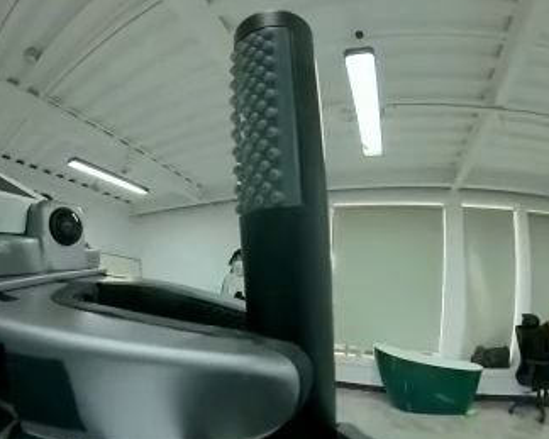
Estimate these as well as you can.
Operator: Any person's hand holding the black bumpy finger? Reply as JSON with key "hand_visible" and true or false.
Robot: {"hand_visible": false}
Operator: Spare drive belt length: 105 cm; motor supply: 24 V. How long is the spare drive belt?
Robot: The spare drive belt is 105 cm long.
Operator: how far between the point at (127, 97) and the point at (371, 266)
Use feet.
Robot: Approximately 12.6 feet
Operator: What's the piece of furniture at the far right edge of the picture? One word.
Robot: chair
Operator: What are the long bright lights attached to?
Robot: the ceiling
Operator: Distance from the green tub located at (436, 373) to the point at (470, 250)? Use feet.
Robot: Approximately 6.5 feet
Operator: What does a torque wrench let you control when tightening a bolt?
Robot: the tightening torque
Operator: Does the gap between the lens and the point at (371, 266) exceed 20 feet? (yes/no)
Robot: No
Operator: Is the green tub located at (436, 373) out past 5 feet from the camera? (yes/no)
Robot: Yes
